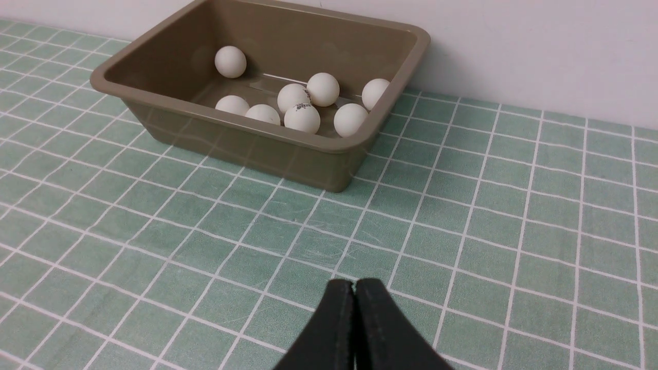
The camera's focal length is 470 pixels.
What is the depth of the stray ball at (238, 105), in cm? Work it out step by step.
True size ~ 3.3 cm
Edge pixels: (219, 100), (249, 108)
Apparent size = sqrt((249 - 219)**2 + (108 - 100)**2) = 31 px
Distance = focal length * true size / apparent size = 470 * 3.3 / 31 = 50.0 cm
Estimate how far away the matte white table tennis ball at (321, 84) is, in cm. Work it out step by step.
True size ~ 3.8 cm
Edge pixels: (318, 73), (329, 105)
Apparent size = sqrt((329 - 318)**2 + (105 - 73)**2) = 34 px
Distance = focal length * true size / apparent size = 470 * 3.8 / 34 = 52.5 cm
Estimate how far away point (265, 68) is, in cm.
61.0
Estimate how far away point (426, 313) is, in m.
0.38
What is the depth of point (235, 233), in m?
0.45
